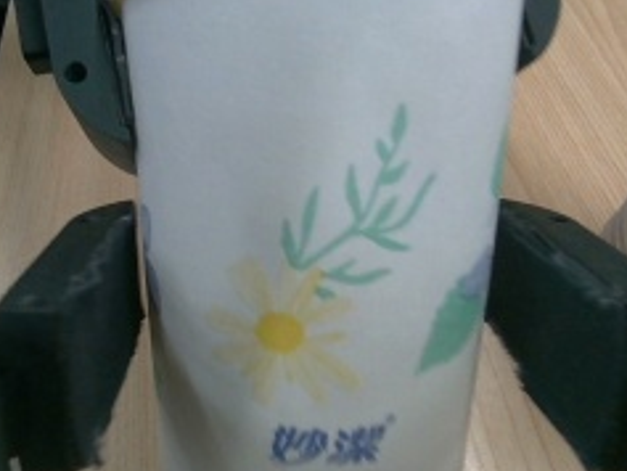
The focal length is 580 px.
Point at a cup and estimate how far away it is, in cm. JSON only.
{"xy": [321, 27], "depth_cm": 6.2}
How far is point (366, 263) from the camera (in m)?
0.069
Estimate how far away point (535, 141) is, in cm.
25.5
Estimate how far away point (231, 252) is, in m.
0.071
